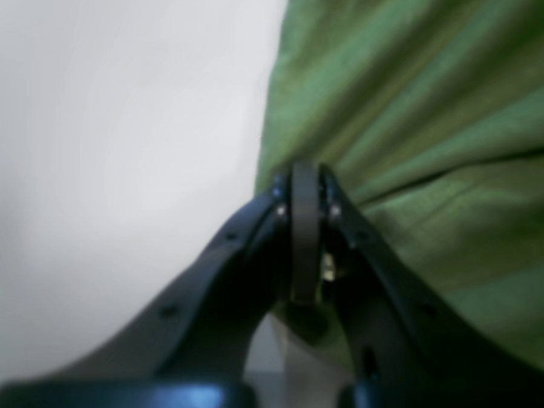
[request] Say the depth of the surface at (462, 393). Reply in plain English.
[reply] The scene depth at the surface at (462, 393) is 3.8 cm.
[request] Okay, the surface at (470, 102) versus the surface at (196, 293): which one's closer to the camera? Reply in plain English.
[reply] Of the surface at (470, 102) and the surface at (196, 293), the shallower in depth is the surface at (196, 293).
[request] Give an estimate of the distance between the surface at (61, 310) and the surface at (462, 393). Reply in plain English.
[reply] Measured in 3D, the distance from the surface at (61, 310) to the surface at (462, 393) is 15.4 cm.
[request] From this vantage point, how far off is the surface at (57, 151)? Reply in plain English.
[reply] In camera coordinates, the surface at (57, 151) has a depth of 15.0 cm.
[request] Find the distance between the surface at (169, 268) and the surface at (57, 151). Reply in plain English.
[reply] As the crow flies, the surface at (169, 268) to the surface at (57, 151) is 7.1 cm.
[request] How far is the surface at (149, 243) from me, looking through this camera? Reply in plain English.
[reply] Seen from the camera, the surface at (149, 243) lies at a depth of 14.4 cm.
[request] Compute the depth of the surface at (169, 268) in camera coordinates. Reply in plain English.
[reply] The distance between the lens and the surface at (169, 268) is 14.2 cm.
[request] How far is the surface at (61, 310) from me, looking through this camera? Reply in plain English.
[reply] In camera coordinates, the surface at (61, 310) has a depth of 14.4 cm.
